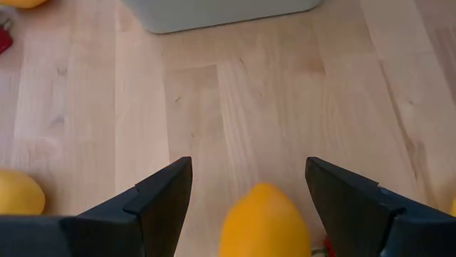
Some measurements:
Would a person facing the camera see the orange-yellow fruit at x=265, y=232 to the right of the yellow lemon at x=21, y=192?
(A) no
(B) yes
(A) no
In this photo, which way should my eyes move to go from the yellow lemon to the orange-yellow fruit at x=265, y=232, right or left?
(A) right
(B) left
(A) right
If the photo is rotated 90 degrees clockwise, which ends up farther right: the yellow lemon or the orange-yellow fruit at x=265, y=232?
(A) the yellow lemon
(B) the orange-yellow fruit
(A) the yellow lemon
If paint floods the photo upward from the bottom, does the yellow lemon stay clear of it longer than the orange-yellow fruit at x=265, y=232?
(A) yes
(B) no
(A) yes
